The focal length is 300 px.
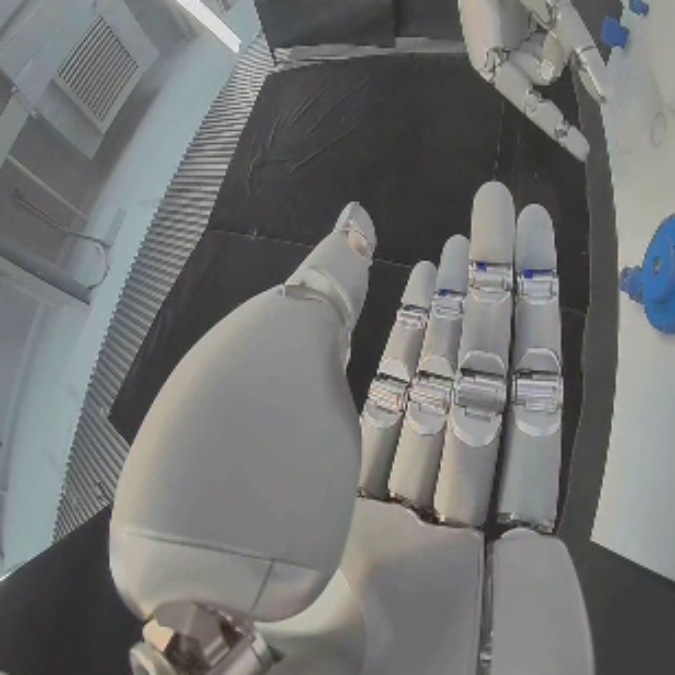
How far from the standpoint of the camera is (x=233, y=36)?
145.9cm

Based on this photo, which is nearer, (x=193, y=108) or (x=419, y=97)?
(x=419, y=97)

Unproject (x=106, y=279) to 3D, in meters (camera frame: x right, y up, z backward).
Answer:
(-1.288, 0.252, -1.336)

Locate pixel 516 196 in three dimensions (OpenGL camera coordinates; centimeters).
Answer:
(49.4, 30.7, -69.6)

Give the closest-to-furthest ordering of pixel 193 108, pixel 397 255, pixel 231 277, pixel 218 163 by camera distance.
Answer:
1. pixel 397 255
2. pixel 231 277
3. pixel 218 163
4. pixel 193 108

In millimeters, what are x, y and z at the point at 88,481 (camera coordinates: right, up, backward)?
(-1169, -558, -1043)

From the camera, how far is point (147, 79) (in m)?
1.71

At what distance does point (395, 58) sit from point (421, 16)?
220mm

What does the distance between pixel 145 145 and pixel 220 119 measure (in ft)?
2.36

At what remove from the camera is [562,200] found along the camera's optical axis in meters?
0.65

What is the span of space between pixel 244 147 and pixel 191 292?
1.749 feet

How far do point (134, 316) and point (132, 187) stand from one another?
797 millimetres

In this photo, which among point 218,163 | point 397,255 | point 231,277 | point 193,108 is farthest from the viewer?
point 193,108

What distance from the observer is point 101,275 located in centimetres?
135.1

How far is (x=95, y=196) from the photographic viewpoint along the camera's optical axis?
5.348ft

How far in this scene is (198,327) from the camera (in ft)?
3.17

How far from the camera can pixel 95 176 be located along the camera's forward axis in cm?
160.5

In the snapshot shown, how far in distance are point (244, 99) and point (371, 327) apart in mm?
1201

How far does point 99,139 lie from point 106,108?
184mm

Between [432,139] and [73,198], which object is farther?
[73,198]

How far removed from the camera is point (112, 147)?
1658 mm

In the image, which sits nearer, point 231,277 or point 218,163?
point 231,277

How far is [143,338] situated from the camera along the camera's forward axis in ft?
3.67
